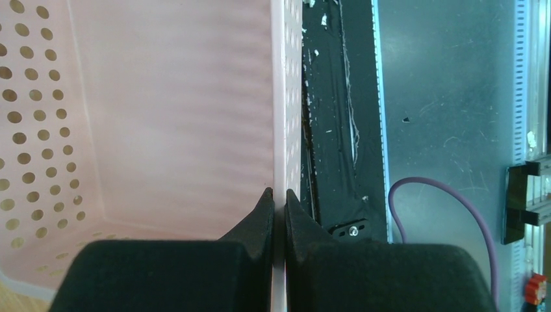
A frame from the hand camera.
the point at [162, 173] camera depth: 22.7 cm.
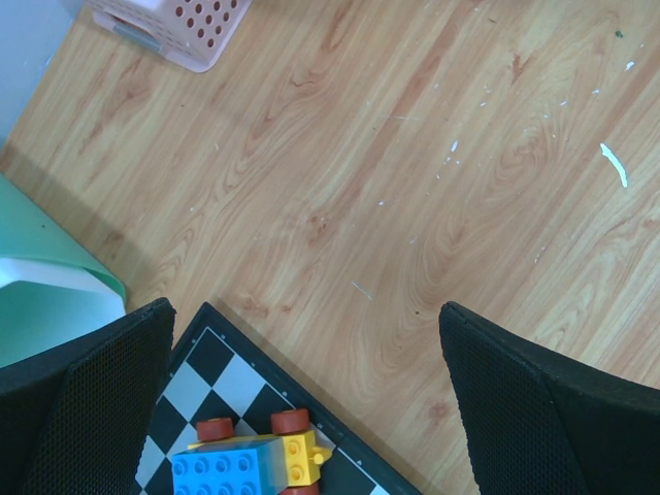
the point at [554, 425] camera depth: 8.2 cm.
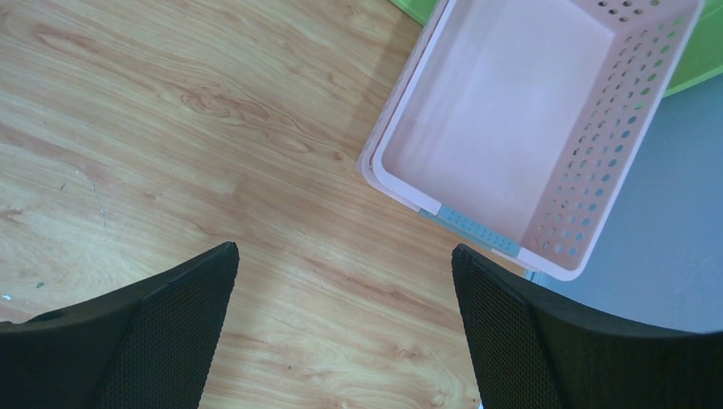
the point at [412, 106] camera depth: 36.7 cm.
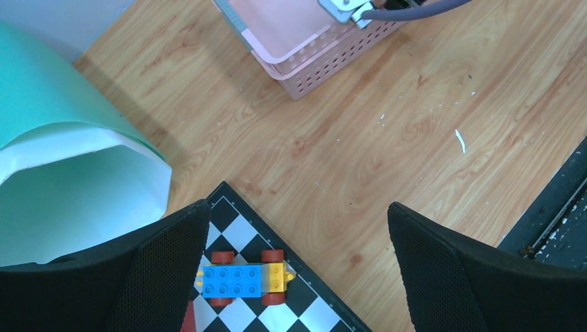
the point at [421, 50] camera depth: 43.1 cm.
